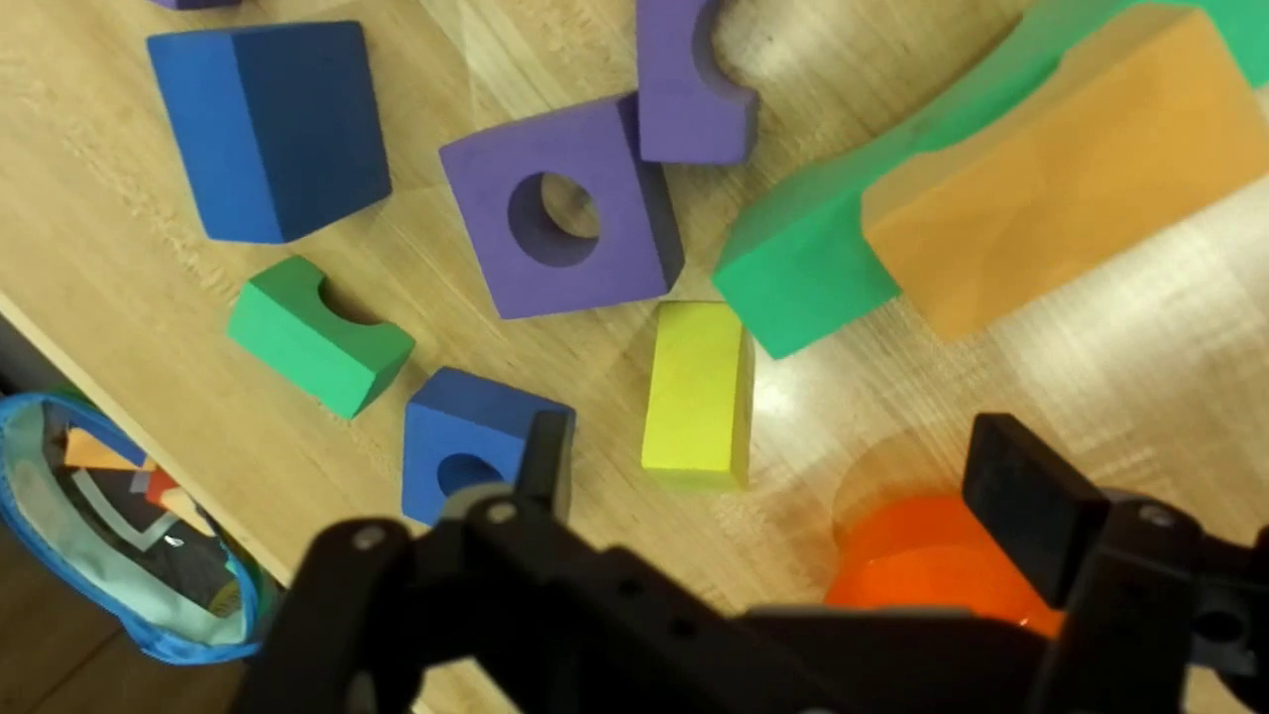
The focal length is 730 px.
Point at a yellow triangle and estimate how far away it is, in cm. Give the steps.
Pixel: (697, 387)
Endpoints: (692, 489), (703, 302)
Apparent span = √((703 - 692)² + (489 - 302)²) = 187 px
Real span ≈ 8.3 cm
Depth = focal length · real span / apparent span = 730 · 8.3 / 187 = 32.4 cm
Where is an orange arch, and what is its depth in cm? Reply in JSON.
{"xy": [1071, 178], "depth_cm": 15.7}
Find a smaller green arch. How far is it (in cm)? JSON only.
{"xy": [323, 336], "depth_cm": 34.6}
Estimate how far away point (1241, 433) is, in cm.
28.5
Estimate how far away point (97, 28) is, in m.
0.344
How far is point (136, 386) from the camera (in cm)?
45.2
